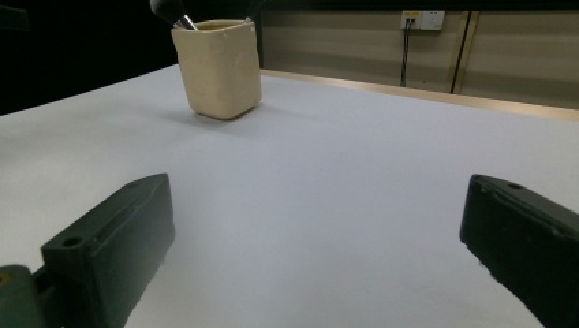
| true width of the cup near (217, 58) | 96 mm |
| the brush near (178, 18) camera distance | 350 mm |
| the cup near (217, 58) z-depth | 336 mm |
